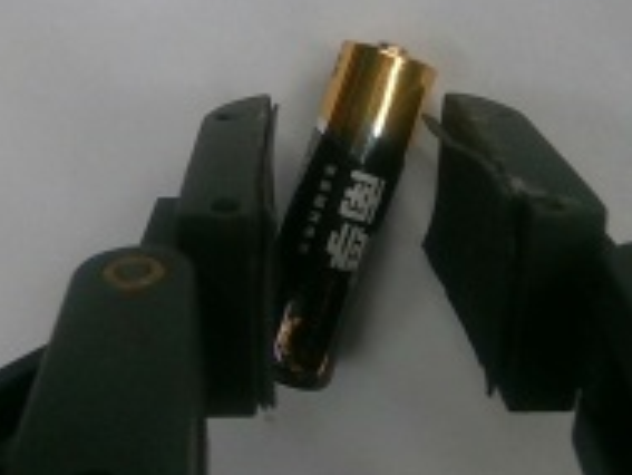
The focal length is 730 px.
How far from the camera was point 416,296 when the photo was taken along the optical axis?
0.115 metres

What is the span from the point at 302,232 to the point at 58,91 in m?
0.048

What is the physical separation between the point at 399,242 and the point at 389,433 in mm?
31

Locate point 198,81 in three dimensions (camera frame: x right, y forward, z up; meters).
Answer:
(-0.019, 0.113, 0.025)

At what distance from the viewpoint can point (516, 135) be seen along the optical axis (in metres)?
0.086

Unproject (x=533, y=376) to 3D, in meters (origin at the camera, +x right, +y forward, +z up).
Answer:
(0.023, 0.079, -0.015)

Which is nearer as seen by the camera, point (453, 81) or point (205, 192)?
point (205, 192)

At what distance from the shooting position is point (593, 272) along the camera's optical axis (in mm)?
75

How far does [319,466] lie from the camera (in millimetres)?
121

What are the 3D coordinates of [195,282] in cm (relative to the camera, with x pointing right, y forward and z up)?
(-1.2, 7.3, -0.4)

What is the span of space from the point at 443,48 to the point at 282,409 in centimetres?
6.3

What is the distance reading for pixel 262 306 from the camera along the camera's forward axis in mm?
80

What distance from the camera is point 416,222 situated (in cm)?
11.4

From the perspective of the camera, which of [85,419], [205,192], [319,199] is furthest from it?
[319,199]

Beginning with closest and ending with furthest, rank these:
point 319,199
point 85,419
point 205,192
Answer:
point 85,419
point 205,192
point 319,199

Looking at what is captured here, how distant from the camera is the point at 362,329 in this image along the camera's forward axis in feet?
0.384

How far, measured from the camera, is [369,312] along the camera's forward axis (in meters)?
0.116

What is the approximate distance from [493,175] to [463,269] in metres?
0.014

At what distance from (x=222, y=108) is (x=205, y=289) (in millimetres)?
41

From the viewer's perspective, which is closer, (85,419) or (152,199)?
(85,419)

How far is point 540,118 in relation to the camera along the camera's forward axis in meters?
0.110

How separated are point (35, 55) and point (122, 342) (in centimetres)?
7.1
